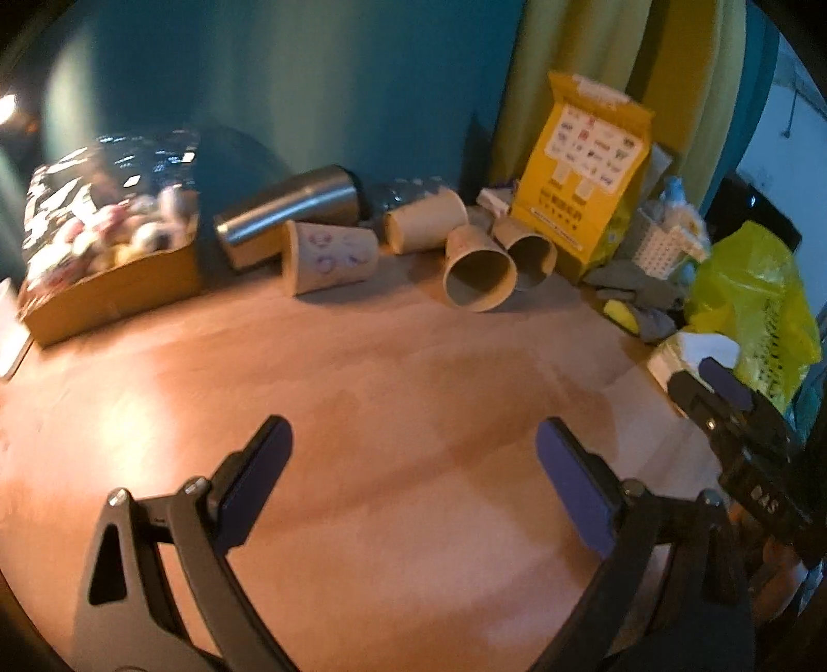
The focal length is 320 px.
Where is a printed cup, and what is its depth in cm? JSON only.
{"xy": [323, 255], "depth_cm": 26.4}
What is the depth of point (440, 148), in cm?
39.5
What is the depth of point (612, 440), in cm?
25.4
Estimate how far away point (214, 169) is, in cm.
28.9
